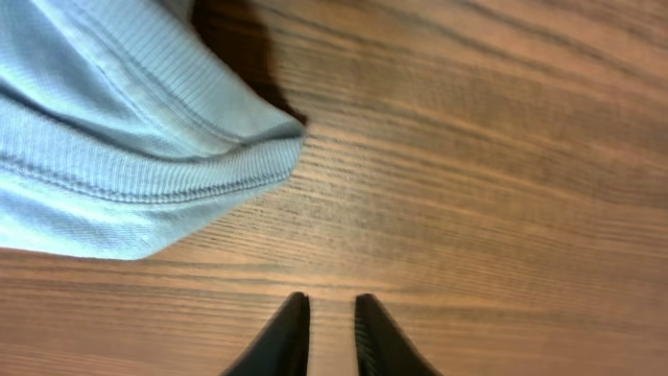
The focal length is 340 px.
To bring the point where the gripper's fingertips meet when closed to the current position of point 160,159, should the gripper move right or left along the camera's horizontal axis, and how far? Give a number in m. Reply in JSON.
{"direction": "left", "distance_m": 0.056}

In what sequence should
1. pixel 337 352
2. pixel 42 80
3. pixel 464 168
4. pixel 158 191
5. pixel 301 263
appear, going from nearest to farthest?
pixel 42 80
pixel 158 191
pixel 464 168
pixel 301 263
pixel 337 352

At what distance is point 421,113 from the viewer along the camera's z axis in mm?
124

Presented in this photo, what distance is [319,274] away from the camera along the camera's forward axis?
0.574ft

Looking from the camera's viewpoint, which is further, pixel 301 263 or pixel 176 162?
pixel 301 263

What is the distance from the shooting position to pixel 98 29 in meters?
0.090

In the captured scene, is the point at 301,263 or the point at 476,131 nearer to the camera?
the point at 476,131

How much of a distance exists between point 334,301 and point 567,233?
0.119 metres

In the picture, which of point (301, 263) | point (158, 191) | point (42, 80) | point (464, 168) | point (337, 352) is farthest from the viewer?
point (337, 352)

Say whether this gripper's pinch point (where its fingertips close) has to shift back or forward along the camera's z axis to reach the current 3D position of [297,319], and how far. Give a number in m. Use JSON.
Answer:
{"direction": "back", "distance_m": 0.020}

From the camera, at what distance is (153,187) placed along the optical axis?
113 millimetres

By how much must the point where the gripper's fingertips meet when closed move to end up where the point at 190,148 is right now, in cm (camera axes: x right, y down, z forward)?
(-4.6, -4.7, 1.7)

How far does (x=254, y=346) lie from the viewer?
63 millimetres

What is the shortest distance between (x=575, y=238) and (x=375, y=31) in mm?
133

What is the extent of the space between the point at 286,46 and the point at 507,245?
13.3 centimetres

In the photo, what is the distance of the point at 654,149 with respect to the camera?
13.0cm

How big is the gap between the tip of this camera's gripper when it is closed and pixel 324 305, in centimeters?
10.0

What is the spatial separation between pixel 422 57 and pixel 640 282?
167mm

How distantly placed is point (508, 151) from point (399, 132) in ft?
0.146

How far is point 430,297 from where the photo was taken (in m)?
0.182

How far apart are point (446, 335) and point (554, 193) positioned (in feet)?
0.354

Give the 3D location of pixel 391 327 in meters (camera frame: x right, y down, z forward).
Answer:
(0.013, 0.029, 0.071)

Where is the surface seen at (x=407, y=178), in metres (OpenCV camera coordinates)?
(0.032, -0.004, 0.140)

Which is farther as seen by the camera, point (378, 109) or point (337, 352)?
point (337, 352)

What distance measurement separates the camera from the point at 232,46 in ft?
0.370

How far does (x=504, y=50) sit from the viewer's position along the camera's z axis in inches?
4.37

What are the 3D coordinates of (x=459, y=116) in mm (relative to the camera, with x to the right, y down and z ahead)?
(47, -26, 124)
